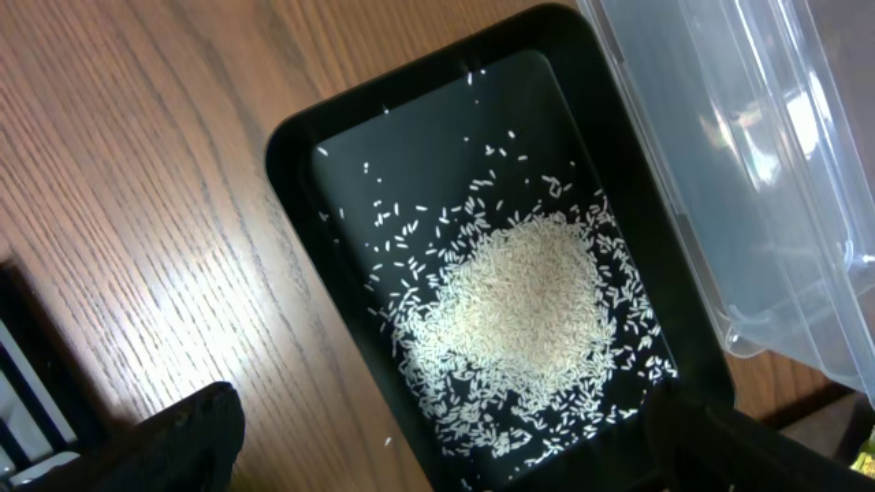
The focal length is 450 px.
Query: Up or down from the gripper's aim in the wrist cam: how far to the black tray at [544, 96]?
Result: 3.6 centimeters up
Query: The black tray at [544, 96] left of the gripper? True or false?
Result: False
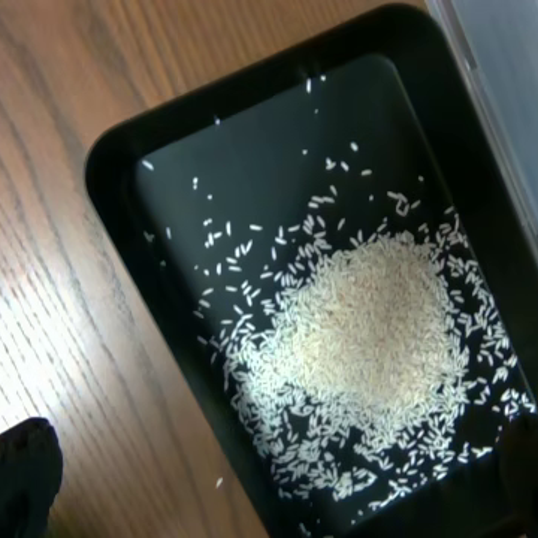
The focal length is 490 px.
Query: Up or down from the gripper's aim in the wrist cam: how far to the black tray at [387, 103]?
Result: 3.7 centimeters up
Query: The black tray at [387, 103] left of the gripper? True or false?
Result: False
